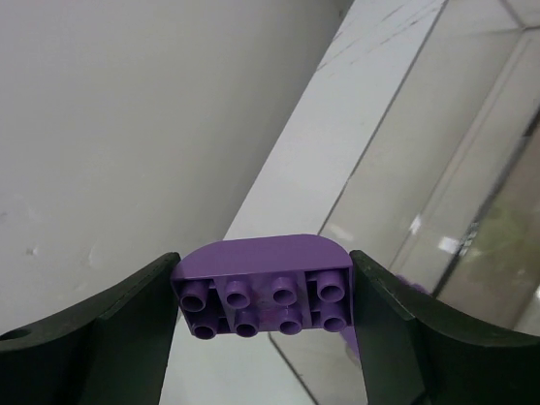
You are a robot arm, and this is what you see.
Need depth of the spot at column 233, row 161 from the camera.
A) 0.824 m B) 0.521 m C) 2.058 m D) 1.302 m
B
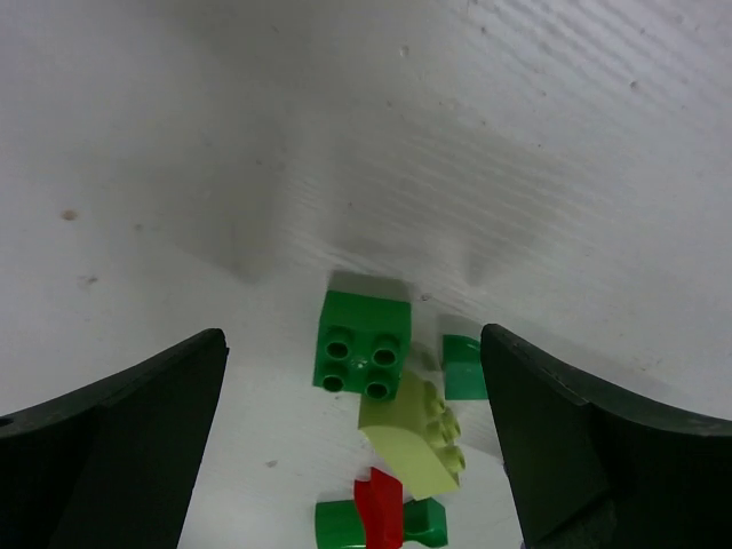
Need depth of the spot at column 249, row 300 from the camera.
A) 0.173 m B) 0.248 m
A
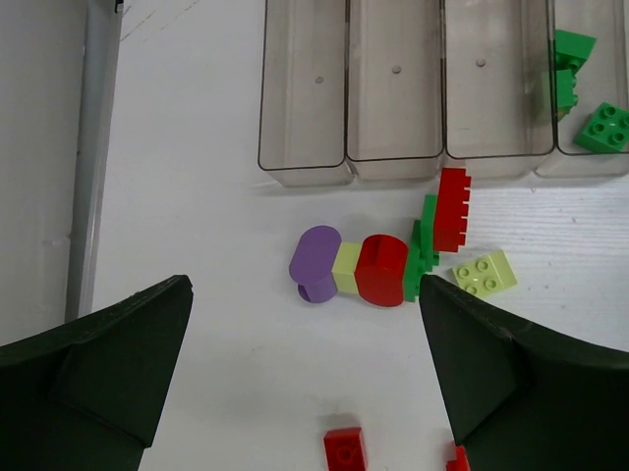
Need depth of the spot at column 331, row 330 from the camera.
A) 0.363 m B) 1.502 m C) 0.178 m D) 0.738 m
A
